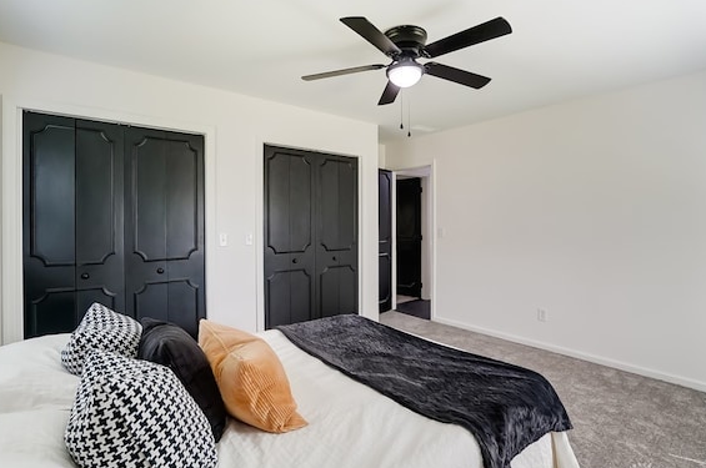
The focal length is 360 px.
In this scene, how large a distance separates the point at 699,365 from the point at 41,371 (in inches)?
160

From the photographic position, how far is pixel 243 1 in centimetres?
190

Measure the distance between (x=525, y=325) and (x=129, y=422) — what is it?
380 centimetres

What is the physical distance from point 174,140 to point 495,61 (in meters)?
2.62

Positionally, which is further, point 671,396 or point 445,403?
point 671,396

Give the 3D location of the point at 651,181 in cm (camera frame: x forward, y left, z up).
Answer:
(292, -249, 44)

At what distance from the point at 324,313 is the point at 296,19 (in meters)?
2.87

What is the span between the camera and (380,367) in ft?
5.60

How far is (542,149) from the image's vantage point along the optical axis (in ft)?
11.9

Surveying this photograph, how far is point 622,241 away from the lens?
309 centimetres

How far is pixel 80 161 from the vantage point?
2669 millimetres

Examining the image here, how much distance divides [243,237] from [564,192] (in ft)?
10.3

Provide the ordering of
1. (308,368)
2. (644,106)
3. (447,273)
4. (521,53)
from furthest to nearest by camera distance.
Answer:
(447,273)
(644,106)
(521,53)
(308,368)

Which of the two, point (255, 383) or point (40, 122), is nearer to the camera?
point (255, 383)

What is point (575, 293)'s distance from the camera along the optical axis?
3406 millimetres

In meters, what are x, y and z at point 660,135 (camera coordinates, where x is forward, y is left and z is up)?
(2.87, -2.53, 0.81)

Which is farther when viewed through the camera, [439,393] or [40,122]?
[40,122]

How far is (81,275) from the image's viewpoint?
268cm

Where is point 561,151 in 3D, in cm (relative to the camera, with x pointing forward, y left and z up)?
(347, -206, 81)

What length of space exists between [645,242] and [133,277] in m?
4.20

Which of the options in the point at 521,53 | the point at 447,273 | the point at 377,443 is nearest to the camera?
the point at 377,443

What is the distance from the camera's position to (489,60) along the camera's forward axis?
254 centimetres

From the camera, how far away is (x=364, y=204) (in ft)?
13.9
